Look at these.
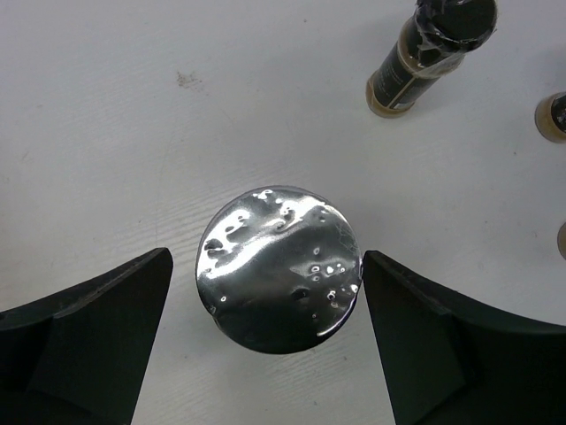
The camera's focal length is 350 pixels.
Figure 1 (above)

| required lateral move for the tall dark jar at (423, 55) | Right. |
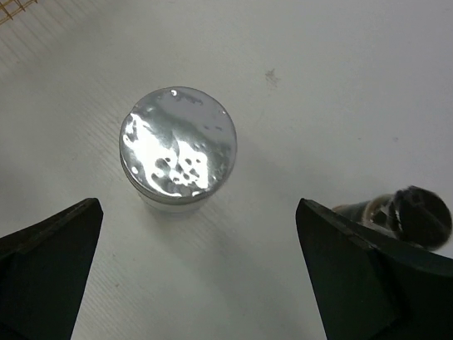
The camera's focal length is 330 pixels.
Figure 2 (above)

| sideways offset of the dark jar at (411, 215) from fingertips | Right by 0.134 meters. |
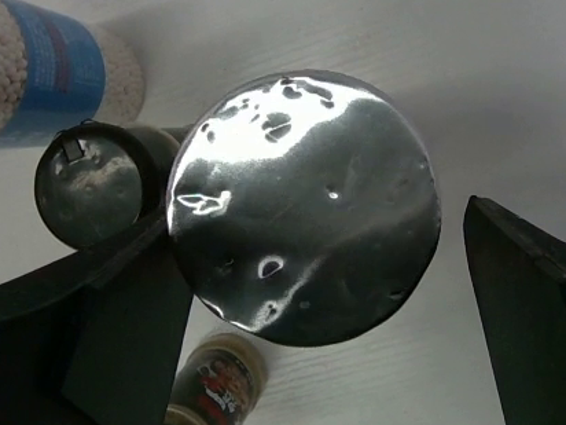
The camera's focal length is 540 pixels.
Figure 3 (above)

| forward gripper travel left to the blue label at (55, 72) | 0.065 meters. |
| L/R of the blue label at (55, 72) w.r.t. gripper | Left. |
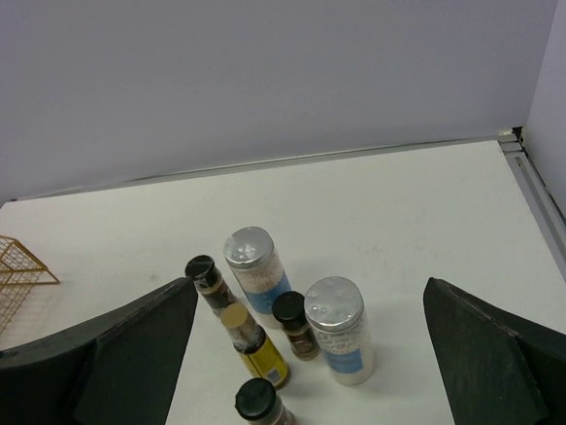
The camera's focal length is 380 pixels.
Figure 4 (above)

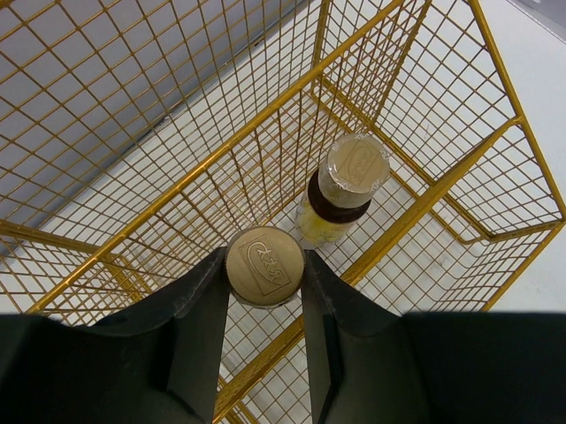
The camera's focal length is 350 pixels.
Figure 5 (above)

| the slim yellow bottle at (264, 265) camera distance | 0.124 meters. |
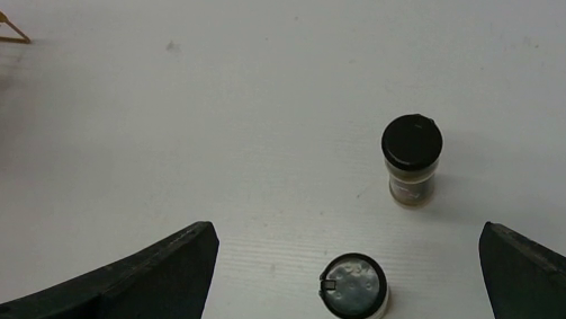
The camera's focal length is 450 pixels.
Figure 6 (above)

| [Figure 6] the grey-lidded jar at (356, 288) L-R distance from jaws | Right by 0.006 meters. |
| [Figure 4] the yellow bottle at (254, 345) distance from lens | 0.395 meters. |
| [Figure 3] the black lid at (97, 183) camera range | 0.161 meters. |
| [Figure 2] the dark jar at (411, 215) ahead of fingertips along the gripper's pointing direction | 0.026 meters. |
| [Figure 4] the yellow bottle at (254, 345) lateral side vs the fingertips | Left. |
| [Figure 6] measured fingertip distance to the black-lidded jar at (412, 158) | 0.151 meters. |
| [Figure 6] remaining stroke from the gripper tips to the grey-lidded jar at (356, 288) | 0.039 meters. |
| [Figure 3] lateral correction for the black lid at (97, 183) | Left. |
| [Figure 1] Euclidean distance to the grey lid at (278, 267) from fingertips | 0.038 meters. |
